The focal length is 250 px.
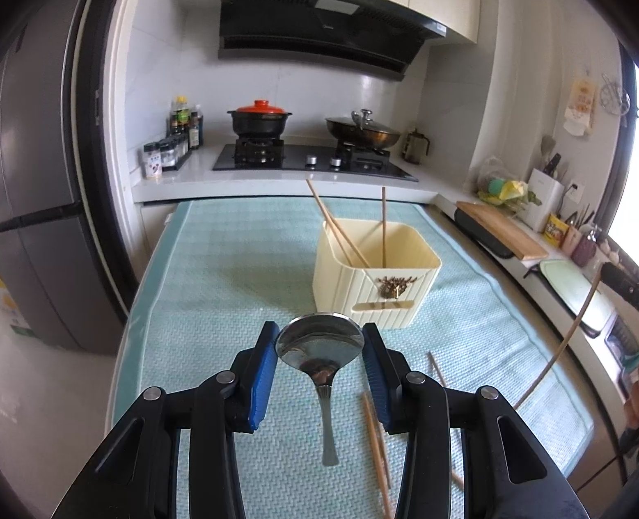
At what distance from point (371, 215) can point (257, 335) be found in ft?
1.631

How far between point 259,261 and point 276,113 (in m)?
0.605

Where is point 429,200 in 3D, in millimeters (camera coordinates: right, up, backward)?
(403, 219, -848)

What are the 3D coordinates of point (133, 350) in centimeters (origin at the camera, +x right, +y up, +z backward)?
(-26.4, -12.7, -27.2)

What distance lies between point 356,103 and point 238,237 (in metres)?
1.013

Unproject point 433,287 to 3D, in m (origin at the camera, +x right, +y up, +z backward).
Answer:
(0.233, -0.056, -0.480)

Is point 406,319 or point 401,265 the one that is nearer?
point 406,319

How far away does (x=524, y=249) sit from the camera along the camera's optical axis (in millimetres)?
535

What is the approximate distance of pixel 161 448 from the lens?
4.4 cm

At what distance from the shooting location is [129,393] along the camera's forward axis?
221mm

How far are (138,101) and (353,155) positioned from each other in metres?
0.809

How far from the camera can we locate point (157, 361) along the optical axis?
271mm

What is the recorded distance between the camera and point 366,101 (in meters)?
1.114

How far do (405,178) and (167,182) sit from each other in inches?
32.10

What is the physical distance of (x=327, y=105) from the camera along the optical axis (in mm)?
1090

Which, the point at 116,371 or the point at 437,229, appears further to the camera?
the point at 437,229

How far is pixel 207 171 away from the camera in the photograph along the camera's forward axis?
0.705 meters

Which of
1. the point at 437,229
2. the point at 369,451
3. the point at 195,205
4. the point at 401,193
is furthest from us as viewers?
the point at 401,193

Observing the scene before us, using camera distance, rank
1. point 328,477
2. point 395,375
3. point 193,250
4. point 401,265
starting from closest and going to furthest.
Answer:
point 395,375, point 328,477, point 401,265, point 193,250

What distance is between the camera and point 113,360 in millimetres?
867

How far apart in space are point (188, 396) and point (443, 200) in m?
0.925

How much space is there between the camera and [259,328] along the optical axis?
1.160 ft

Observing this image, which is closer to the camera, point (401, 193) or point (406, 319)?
point (406, 319)
